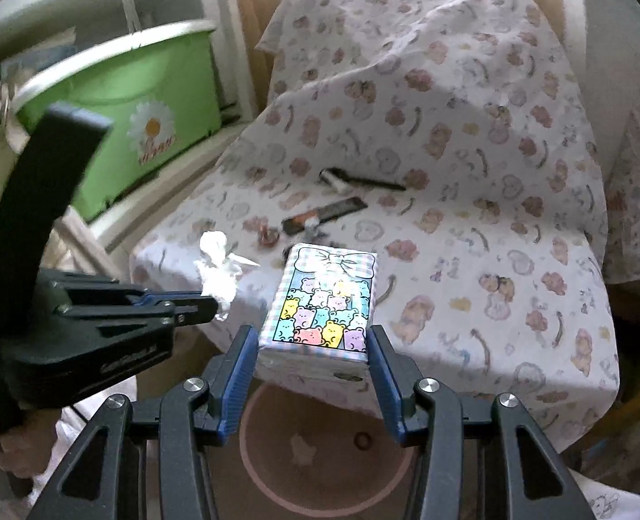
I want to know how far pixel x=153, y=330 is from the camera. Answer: It's roughly 10.4 cm from the lens.
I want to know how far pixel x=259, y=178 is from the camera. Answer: The camera is 40.8 cm from pixel x=259, y=178.
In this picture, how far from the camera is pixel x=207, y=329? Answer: Maybe 35.1 cm.
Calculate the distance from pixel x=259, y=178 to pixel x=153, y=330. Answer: It's about 34.4 cm.
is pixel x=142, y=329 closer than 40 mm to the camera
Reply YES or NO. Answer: NO
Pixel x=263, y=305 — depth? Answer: 23.4 cm from the camera.
